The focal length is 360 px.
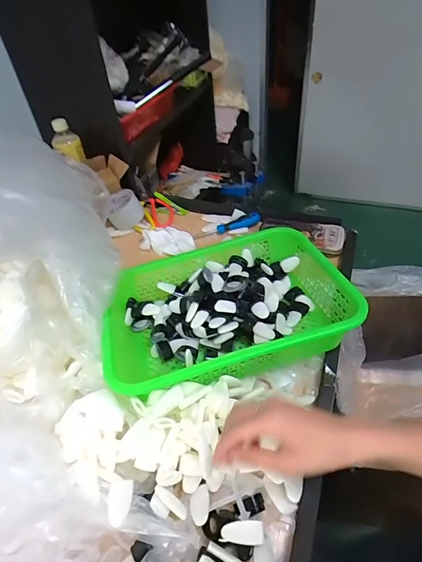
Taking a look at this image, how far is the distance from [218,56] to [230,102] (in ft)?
0.68

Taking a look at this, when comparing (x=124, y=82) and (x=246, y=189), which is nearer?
(x=124, y=82)

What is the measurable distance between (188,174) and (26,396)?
1356mm

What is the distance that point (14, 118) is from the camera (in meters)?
0.95

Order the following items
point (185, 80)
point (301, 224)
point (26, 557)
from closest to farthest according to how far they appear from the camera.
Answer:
point (26, 557)
point (301, 224)
point (185, 80)

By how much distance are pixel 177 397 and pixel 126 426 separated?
0.07m

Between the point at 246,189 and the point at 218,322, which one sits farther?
the point at 246,189

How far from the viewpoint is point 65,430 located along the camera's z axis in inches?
16.65

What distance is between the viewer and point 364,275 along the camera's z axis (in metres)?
0.73

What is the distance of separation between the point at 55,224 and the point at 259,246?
1.177ft

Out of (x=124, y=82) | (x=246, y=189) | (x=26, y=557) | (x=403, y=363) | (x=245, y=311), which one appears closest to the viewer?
(x=26, y=557)

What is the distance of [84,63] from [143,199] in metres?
0.33

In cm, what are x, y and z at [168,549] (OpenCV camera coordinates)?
(-4.4, 27.5, 36.4)

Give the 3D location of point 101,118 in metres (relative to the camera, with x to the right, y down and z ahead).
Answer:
(-0.282, -0.421, 0.922)

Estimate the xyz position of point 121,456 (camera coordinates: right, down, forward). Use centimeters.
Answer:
(-10.2, 20.0, 40.6)

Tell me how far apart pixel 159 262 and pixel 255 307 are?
0.20m

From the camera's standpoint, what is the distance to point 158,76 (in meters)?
1.15

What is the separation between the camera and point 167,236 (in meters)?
0.80

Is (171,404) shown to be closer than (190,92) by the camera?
Yes

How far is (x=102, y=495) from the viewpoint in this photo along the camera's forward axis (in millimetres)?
388

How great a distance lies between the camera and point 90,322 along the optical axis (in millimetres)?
479

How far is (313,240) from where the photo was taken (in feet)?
2.40

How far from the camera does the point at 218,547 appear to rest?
378mm
